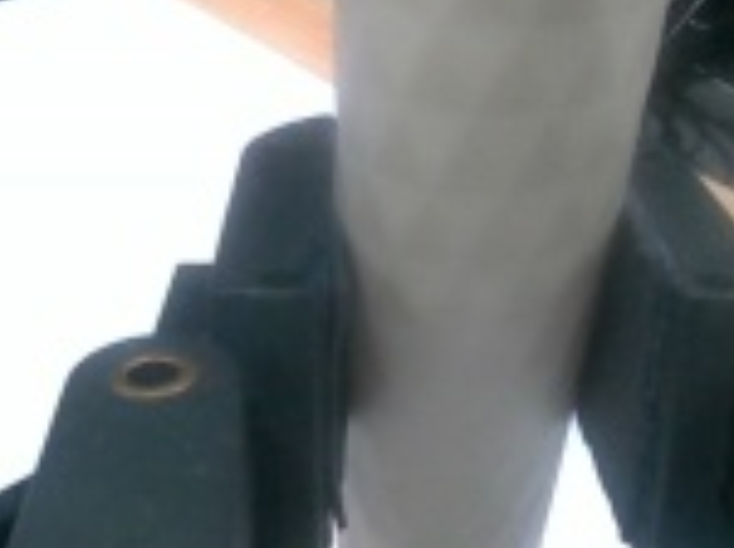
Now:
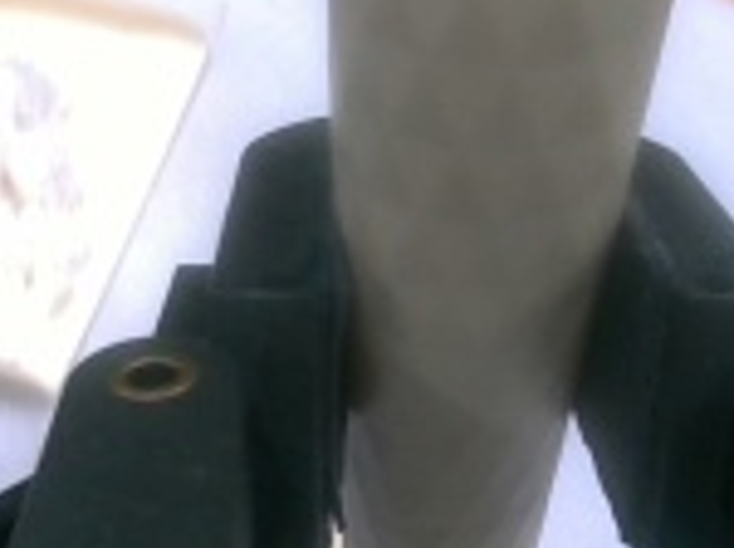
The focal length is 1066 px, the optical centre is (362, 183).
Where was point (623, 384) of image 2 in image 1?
on the gripper
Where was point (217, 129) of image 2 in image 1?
out of view
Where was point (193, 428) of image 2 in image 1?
on the gripper
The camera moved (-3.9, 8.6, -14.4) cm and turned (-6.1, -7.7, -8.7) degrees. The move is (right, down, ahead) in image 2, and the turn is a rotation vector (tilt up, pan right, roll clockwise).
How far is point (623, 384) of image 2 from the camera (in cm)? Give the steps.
Match in image 1: it moves with the camera, so can't triangulate
Depth ≈ 8.6 cm
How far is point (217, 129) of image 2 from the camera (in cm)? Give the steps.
Match in image 1: out of view, so can't triangulate
Depth ≈ 38.6 cm
